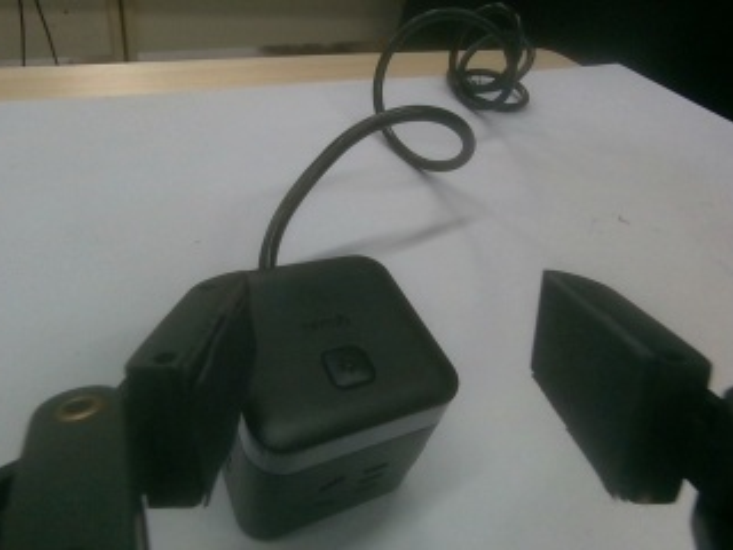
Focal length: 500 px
Give the 3D distance separating pixel column 674, row 358 and pixel column 724, row 294.
1. 55.9 centimetres
2. 15.4 centimetres
3. 29.3 centimetres
4. 8.1 centimetres
3

how far pixel column 477, row 97 from pixel column 117, row 140
1. 16.4 centimetres
2. 5.2 centimetres
3. 29.1 centimetres
4. 9.2 centimetres
3

Distance between pixel column 115, row 118 and pixel column 690, row 21 please
1. 89.2 centimetres
2. 389.4 centimetres
3. 186.4 centimetres
1

